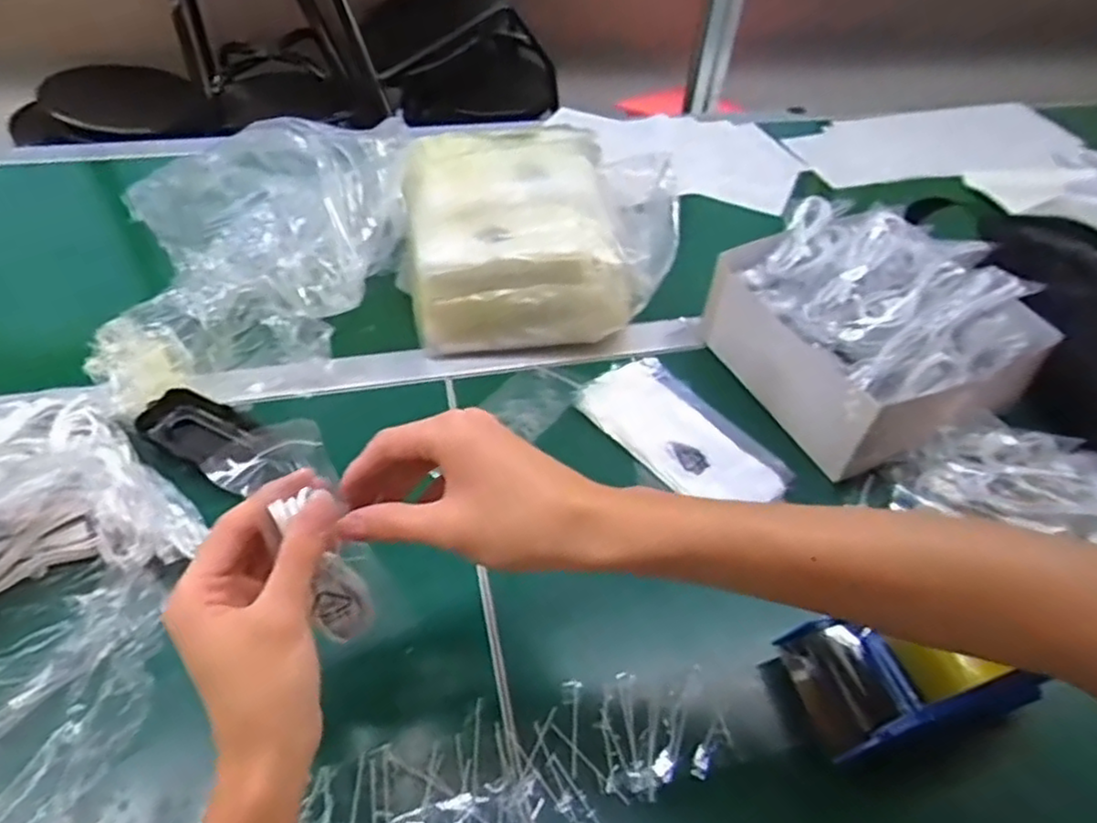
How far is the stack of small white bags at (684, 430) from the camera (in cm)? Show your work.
Edges: (605, 372), (764, 502)
Actual span ≈ 17.1 cm
Span in the image = √((764 - 605)² + (502 - 372)²) = 205 px
Focal length ≈ 690 px
Depth = focal length · actual span / span in the image = 690 · 17.1 / 205 = 57.6 cm
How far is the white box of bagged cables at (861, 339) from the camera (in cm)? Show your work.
Edges: (803, 201), (996, 411)
Actual span ≈ 24.2 cm
Span in the image = √((996 - 803)² + (411 - 201)²) = 285 px
Depth = focal length · actual span / span in the image = 690 · 24.2 / 285 = 58.6 cm
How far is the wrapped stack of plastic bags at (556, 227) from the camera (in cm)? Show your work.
Edges: (406, 241), (678, 241)
Actual span ≈ 26.1 cm
Span in the image = 678 - 406 = 272 px
Depth = focal length · actual span / span in the image = 690 · 26.1 / 272 = 66.2 cm
